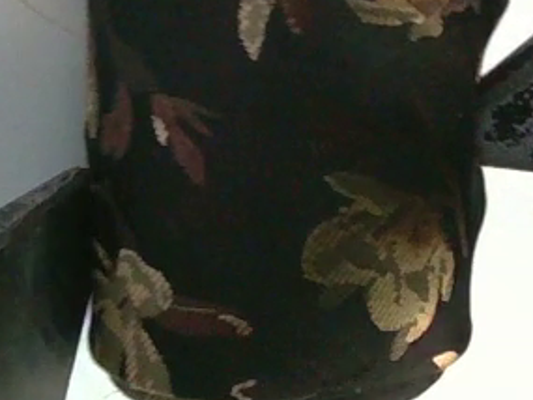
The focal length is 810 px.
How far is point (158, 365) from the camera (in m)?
0.12
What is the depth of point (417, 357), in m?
0.13
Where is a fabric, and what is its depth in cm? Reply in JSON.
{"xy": [290, 32], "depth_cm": 12.4}
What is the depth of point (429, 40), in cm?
13.3
